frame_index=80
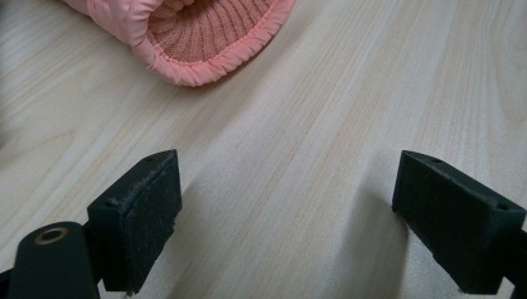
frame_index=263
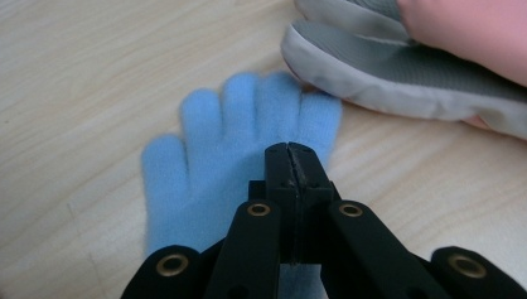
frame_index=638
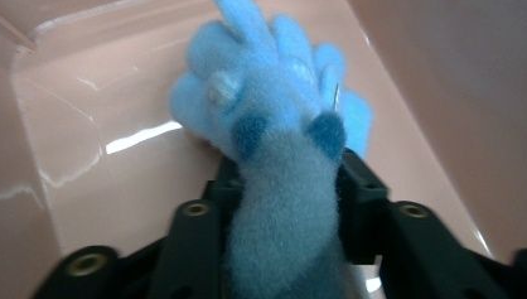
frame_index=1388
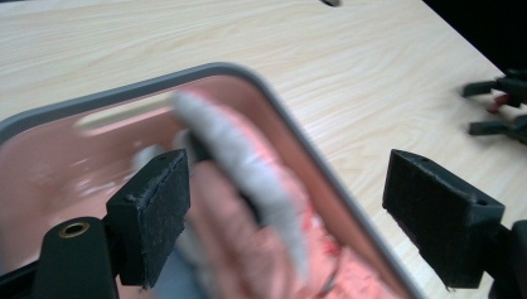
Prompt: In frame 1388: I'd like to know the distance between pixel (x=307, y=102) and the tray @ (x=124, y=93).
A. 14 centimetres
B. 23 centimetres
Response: B.

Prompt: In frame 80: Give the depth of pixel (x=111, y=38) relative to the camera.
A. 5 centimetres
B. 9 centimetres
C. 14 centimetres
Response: C.

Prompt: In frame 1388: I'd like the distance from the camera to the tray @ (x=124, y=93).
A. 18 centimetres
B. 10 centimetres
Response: A.

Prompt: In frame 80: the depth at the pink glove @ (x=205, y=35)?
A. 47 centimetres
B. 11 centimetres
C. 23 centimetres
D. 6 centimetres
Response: B.

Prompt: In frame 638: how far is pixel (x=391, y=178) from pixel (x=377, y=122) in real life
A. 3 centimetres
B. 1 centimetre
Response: A.

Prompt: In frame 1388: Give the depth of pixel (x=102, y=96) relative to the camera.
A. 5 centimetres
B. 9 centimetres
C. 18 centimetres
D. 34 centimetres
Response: C.

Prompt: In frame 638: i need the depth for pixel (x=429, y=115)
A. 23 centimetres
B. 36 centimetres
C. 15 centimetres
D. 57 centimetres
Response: C.

